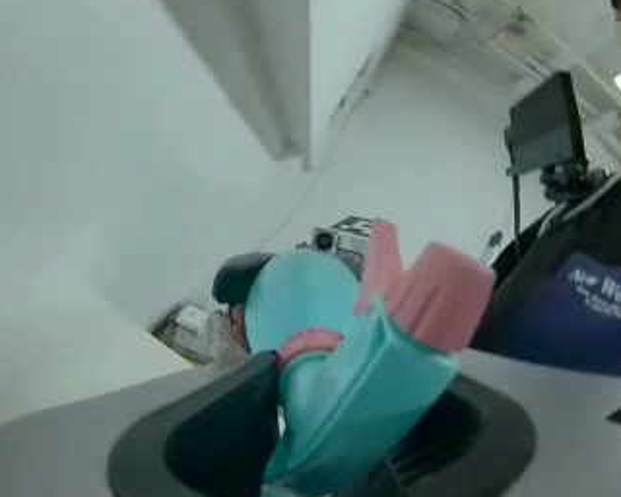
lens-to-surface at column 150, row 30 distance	0.312m
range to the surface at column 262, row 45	0.610m
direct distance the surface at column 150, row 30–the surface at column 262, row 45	0.376m
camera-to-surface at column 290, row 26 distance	0.457m
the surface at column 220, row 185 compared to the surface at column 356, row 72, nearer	the surface at column 220, row 185
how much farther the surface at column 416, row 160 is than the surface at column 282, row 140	0.842m
